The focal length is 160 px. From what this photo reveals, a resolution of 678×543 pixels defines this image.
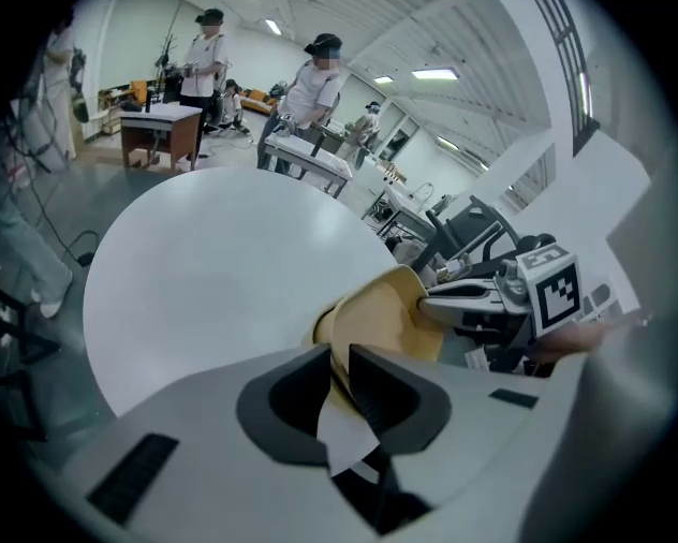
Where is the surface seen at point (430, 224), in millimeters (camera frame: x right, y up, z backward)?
(1018, 517, -1631)

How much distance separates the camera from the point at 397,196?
5.055 feet

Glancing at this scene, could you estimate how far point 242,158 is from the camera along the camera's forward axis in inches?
73.23

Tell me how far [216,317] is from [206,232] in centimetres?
11.6

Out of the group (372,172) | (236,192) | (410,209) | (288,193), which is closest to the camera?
(236,192)

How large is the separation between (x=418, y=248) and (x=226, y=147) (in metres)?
2.958

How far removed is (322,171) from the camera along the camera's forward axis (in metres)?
1.089

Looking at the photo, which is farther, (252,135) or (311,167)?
(252,135)

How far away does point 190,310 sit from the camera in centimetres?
12.9

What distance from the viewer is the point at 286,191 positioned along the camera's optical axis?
313 millimetres

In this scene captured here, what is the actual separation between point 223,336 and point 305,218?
0.239 metres

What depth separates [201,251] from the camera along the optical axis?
0.162 m

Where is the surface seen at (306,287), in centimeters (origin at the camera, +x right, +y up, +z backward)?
(-4.6, -2.2, -22.4)

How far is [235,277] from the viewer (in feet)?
0.575

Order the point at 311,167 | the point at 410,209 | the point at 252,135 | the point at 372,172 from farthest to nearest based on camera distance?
the point at 372,172 → the point at 252,135 → the point at 410,209 → the point at 311,167

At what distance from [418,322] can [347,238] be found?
0.210 m

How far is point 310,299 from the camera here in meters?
0.217

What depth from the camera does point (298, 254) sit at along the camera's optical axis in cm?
24.7

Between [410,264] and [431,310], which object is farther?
[410,264]

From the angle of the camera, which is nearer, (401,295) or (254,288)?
(254,288)

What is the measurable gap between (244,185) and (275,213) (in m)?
0.087

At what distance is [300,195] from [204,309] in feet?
0.946

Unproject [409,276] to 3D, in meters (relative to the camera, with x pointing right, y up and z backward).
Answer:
(0.092, -0.006, -0.203)
